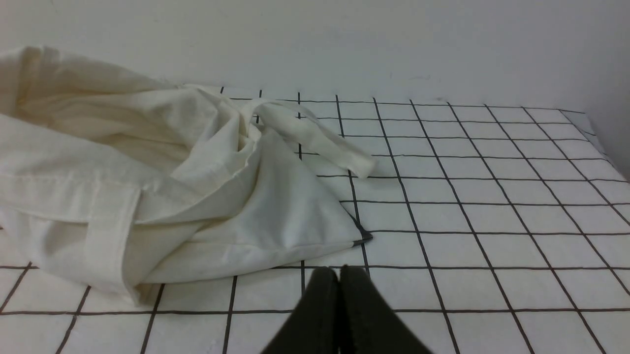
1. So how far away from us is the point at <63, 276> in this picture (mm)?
301 mm
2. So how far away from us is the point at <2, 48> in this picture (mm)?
556 mm
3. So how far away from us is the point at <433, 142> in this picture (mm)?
522 mm
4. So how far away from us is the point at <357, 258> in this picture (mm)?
360 mm
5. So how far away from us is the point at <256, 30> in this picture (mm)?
550 mm
